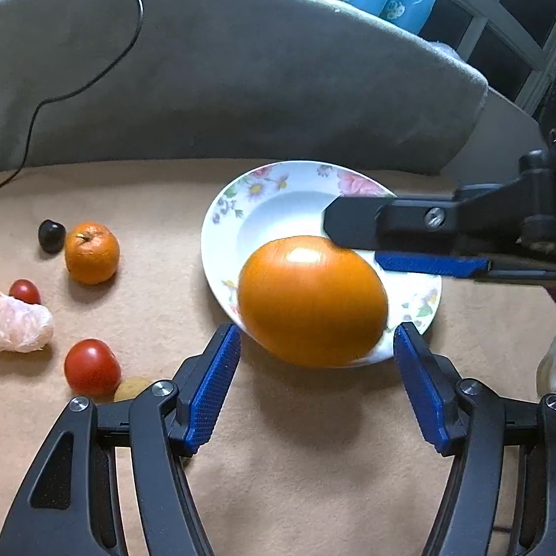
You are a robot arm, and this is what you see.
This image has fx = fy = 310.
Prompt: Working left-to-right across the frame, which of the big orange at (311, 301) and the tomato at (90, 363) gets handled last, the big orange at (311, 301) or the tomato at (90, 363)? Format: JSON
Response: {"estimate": "the big orange"}

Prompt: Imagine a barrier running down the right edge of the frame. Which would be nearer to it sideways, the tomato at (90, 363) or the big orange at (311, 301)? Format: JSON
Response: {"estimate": "the big orange"}

